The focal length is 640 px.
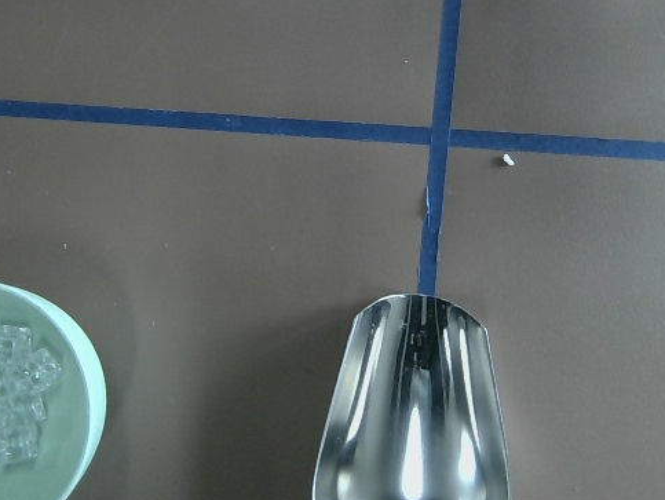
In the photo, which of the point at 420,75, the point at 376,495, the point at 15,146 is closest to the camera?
the point at 376,495

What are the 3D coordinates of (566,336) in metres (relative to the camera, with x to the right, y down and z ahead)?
(0.128, 0.047, 0.350)

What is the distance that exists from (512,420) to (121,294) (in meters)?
0.24

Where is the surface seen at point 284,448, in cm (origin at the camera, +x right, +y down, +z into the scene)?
(-2.7, 11.3, 36.8)

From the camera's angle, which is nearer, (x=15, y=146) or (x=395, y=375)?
(x=395, y=375)

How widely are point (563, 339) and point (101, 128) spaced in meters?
0.29

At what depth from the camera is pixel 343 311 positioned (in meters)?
0.36

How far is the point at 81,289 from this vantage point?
1.255 ft

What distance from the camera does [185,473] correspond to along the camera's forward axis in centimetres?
37.5

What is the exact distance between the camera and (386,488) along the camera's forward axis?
32.9 cm

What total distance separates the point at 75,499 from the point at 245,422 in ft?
0.37

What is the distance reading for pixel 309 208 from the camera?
14.42 inches

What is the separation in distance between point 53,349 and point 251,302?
0.394ft

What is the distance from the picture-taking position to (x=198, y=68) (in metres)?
0.37

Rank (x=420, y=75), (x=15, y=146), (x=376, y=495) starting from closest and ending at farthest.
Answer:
(x=376, y=495) < (x=420, y=75) < (x=15, y=146)

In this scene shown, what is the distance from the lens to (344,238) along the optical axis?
364 mm

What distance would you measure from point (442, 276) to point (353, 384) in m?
0.08

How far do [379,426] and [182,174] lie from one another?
0.596 feet

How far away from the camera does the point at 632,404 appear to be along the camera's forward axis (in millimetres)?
346

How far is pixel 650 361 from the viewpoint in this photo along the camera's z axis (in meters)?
0.34

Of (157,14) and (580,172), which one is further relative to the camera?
(157,14)

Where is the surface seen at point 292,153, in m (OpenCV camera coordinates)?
(-0.023, -0.056, 0.367)
